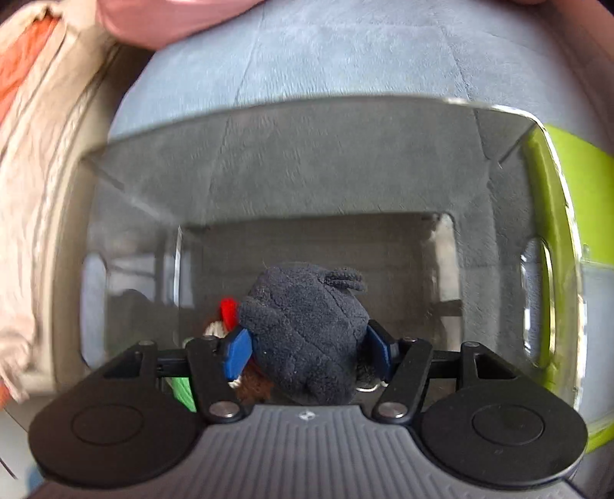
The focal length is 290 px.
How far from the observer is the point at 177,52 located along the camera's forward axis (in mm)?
357

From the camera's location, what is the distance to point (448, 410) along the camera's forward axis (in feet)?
0.182

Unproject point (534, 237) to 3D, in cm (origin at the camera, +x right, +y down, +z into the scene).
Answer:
(23.3, -2.4, 22.9)

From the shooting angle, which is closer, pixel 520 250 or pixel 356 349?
pixel 356 349

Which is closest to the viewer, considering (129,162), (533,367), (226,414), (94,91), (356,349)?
(226,414)

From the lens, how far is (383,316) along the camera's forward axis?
25.1cm

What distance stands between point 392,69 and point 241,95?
19.7 centimetres

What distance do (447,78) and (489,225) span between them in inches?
7.90

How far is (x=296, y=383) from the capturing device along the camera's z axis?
0.109 meters

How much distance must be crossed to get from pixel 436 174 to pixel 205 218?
0.745ft

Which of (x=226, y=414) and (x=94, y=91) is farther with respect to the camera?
(x=94, y=91)

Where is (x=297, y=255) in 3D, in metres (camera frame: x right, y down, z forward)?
(-0.012, -0.005, 0.270)

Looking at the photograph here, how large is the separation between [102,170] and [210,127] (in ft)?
0.294

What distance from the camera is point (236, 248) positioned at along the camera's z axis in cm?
27.9

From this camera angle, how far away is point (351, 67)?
304 millimetres

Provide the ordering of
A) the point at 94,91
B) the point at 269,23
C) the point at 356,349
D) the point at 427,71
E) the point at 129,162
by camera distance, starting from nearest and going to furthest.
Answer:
1. the point at 356,349
2. the point at 129,162
3. the point at 427,71
4. the point at 269,23
5. the point at 94,91

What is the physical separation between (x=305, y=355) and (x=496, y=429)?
0.257 ft

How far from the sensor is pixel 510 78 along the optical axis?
26.5 cm

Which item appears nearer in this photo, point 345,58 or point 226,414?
point 226,414

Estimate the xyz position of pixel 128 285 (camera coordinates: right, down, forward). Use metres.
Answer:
(-0.148, 0.021, 0.198)

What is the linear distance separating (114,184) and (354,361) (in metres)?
0.206

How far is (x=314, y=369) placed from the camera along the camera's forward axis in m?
0.109

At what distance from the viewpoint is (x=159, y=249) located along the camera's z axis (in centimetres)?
24.6
